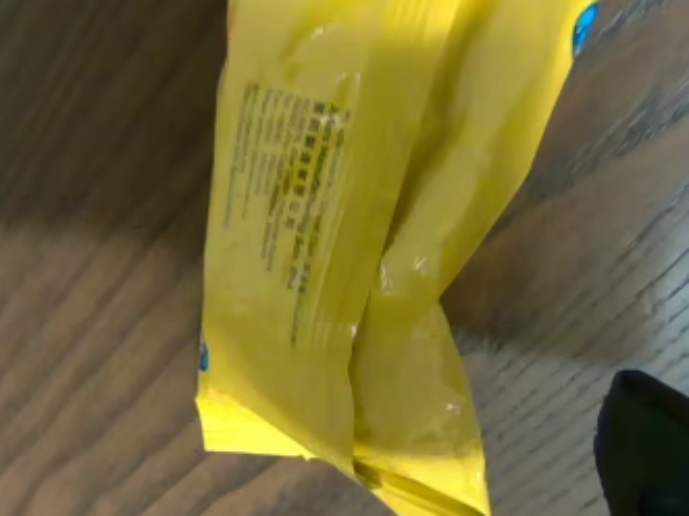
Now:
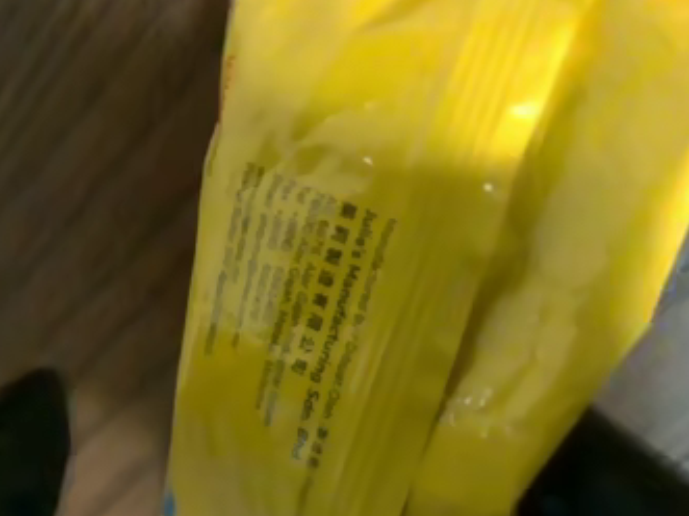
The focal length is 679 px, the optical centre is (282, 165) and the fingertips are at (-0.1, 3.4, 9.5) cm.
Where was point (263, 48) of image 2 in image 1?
out of view
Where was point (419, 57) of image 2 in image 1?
out of view
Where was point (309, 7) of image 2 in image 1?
out of view
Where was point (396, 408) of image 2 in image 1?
[357, 241]
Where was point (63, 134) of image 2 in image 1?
[109, 80]
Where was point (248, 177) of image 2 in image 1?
[248, 93]
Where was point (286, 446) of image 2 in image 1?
[282, 281]
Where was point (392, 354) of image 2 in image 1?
[352, 204]
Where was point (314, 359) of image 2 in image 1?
[300, 216]
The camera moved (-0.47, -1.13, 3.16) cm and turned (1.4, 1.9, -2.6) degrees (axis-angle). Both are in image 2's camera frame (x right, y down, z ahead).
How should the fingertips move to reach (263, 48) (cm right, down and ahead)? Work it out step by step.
Match in image 1: out of view, so can't triangulate
Depth by eye ≈ 8.8 cm
Right of the camera = (x − centre x) × depth / focal length = (263 − 282) × 8.8 / 679 = -0.2 cm
Down from the camera = (y − centre y) × depth / focal length = (48 − 165) × 8.8 / 679 = -1.5 cm
Offset = (right, down, depth) − fingertips = (-0.2, -1.5, 8.8) − (-0.1, 3.4, 9.5) = (-0.1, -4.9, -0.7) cm
Between the fingers? no
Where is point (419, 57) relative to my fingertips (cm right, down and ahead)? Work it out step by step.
Match in image 1: out of view, so can't triangulate
Depth by eye ≈ 7.8 cm
Right of the camera = (x − centre x) × depth / focal length = (419 − 282) × 7.8 / 679 = 1.6 cm
Down from the camera = (y − centre y) × depth / focal length = (57 − 165) × 7.8 / 679 = -1.2 cm
Offset = (right, down, depth) − fingertips = (1.6, -1.2, 7.8) − (-0.1, 3.4, 9.5) = (1.7, -4.6, -1.7) cm
Between the fingers? no
